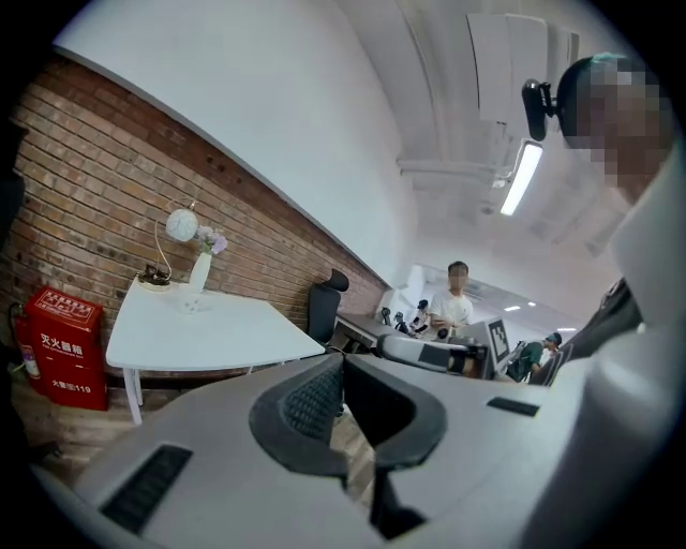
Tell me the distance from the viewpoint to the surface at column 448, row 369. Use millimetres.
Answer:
Approximately 149 millimetres.
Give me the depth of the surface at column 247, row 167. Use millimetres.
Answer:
Approximately 678 millimetres.
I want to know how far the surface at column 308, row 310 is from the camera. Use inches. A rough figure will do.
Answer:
Approximately 52 inches.
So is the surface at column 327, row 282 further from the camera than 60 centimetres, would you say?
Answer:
Yes.
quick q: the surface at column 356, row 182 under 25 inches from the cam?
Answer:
No.
